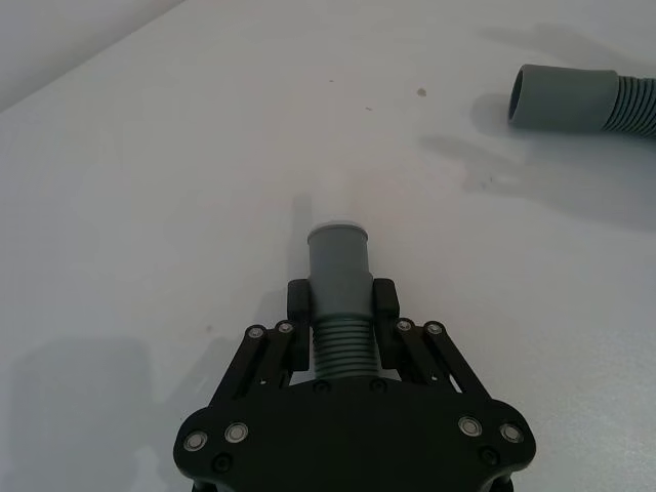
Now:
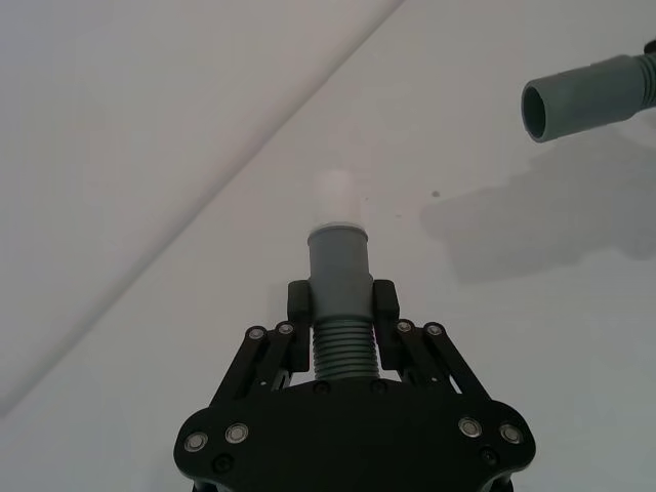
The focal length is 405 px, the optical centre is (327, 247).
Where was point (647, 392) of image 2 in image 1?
[622, 358]
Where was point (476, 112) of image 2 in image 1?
[480, 19]
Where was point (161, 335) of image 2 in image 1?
[29, 214]
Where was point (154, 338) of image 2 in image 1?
[18, 217]
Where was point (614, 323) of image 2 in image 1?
[598, 279]
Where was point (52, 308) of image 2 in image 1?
out of view
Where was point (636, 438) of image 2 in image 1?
[603, 407]
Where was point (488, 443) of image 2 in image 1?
on the gripper
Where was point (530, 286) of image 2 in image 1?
[514, 224]
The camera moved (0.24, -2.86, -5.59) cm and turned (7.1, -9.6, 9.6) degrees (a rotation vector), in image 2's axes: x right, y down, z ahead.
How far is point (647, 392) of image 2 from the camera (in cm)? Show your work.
Same point in image 1: (622, 358)
Lens distortion: small
With the camera's turn undone = (622, 358) rotated by (-7.1, 9.6, -9.6) degrees = (780, 369)
Parallax in x = 780 - 647 = 133 px
Pixels from centre = 780 - 327 = 453 px
Depth = (focal length * move right - pixels from centre * move ahead) / parallax = (405 * 0.24 - 453 * (-5.59)) / 133 = (97.2 - (-2532.27)) / 133 = 2629.47 / 133 = 19.8 cm
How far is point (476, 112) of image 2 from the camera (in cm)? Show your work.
Same point in image 1: (480, 19)
Lens distortion: small
With the camera's turn undone = (480, 19) rotated by (-7.1, 9.6, -9.6) degrees = (512, 40)
Parallax in y = 40 - 112 = -72 px
Pixels from centre = 40 - 247 = -207 px
Depth = (focal length * move down - pixels from centre * move ahead) / parallax = (405 * (-2.86) - (-207) * (-5.59)) / (-72) = (-1158.3 - 1157.13) / (-72) = -2315.43 / (-72) = 32.2 cm
